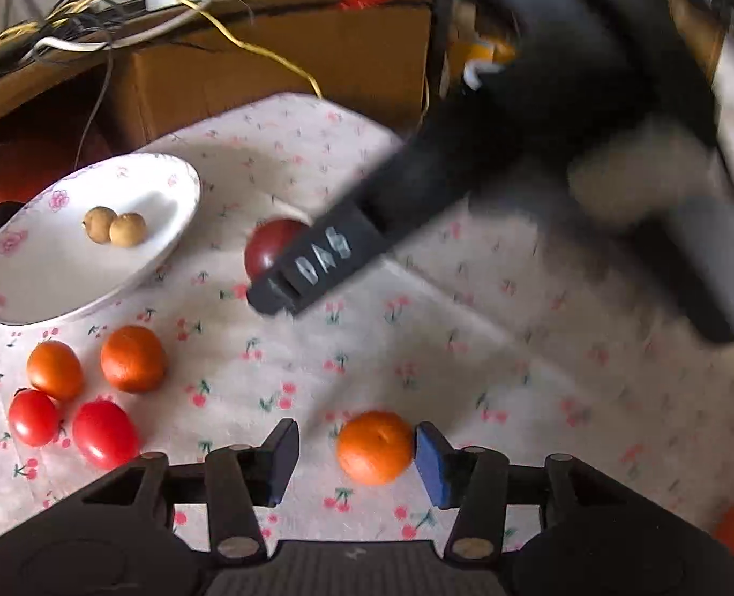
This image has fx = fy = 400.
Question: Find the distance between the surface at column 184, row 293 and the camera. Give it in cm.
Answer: 22.3 centimetres.

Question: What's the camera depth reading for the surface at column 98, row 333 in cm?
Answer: 19.8 centimetres.

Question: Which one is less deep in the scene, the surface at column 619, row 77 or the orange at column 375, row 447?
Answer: The surface at column 619, row 77.

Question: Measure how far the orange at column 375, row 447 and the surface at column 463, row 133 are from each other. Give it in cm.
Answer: 11.0 centimetres.

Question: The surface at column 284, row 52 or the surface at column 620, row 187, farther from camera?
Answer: The surface at column 284, row 52.

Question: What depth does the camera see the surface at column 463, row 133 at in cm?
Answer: 7.5 centimetres.

